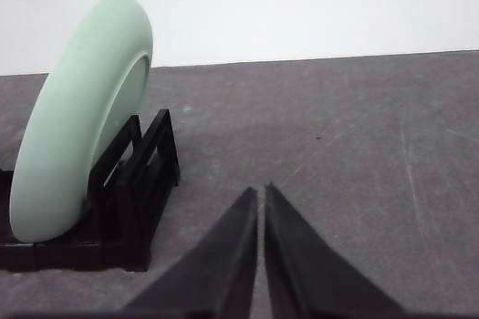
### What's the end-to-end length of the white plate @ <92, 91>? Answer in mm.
176

